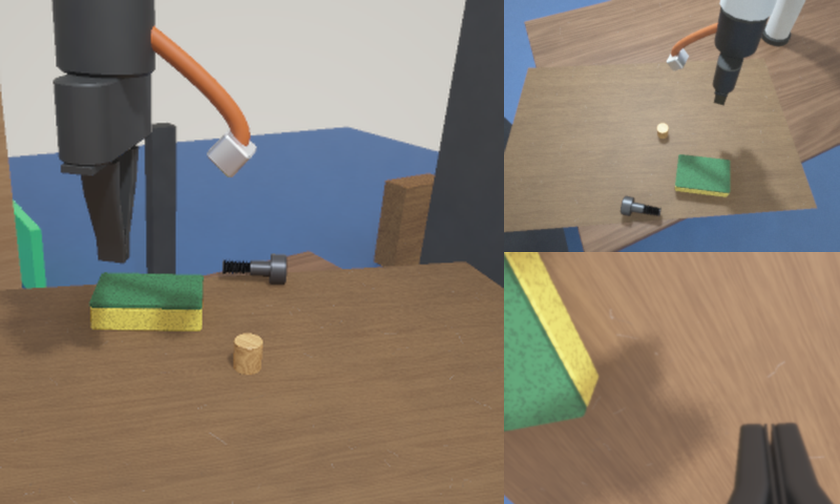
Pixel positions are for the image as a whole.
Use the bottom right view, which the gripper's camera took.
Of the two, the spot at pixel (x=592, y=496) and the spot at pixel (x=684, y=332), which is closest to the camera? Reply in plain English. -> The spot at pixel (x=684, y=332) is in front.
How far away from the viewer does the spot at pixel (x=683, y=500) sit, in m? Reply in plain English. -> 0.309 m from the camera.
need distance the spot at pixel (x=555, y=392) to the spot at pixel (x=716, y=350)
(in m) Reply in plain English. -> approx 0.078 m
